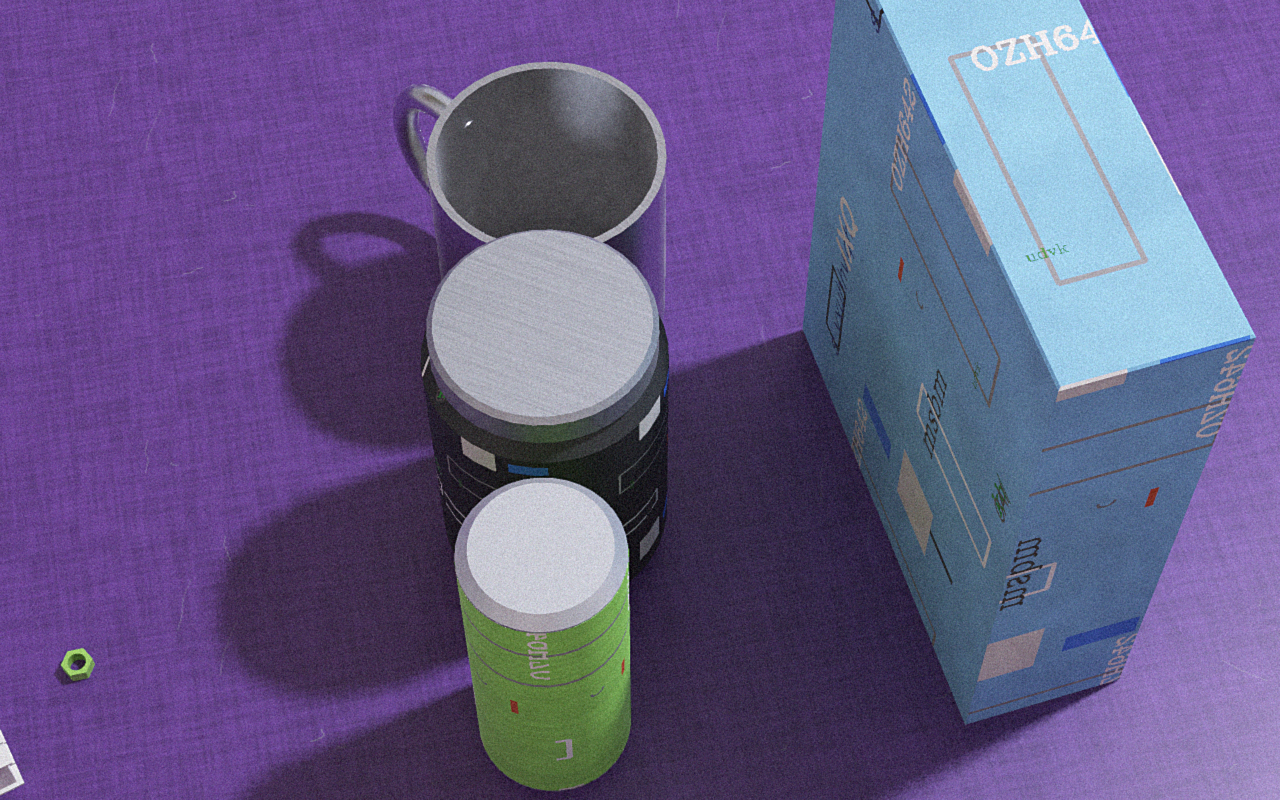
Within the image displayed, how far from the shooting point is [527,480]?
744mm

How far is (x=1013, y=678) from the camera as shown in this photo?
0.819 metres

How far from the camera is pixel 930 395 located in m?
0.776

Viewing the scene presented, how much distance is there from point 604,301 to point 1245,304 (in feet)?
0.958

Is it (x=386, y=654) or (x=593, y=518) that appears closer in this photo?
(x=593, y=518)

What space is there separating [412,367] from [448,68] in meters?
0.146

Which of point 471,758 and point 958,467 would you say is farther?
point 471,758

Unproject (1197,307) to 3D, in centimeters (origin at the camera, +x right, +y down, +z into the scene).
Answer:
(15.4, -2.6, 66.3)

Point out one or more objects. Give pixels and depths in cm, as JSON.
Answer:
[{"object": "can", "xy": [547, 630], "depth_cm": 71.9}, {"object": "box", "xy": [1013, 333], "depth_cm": 67.5}]

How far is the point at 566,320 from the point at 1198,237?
0.207 meters

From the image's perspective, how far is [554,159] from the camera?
3.015 ft

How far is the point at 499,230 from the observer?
3.106 ft

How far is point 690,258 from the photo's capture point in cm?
94.6

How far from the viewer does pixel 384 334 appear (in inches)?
36.55

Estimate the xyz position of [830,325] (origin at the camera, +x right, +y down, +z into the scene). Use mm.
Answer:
(70, -27, 883)

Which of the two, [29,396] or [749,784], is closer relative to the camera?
[749,784]

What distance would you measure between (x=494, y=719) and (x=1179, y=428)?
24.6 cm

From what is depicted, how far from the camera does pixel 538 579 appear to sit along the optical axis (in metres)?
0.723
